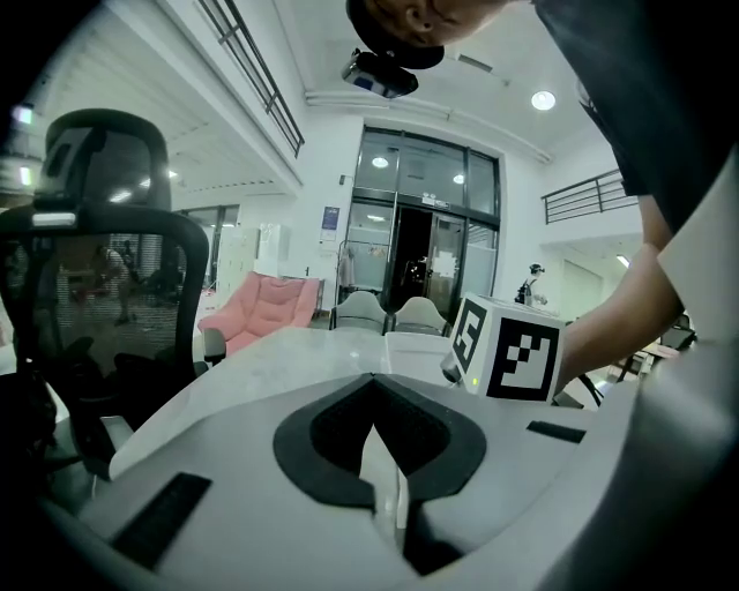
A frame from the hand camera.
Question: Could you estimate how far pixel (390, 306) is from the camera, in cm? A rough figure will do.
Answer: 404 cm.

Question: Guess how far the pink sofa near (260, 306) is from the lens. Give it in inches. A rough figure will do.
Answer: 51 in.

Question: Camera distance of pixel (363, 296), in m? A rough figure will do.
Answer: 1.89 m.

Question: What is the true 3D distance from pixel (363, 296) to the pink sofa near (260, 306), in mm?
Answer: 1016 mm.

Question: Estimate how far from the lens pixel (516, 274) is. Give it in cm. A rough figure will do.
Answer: 377 cm.

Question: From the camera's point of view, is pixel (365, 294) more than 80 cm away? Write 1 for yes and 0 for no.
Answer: 1

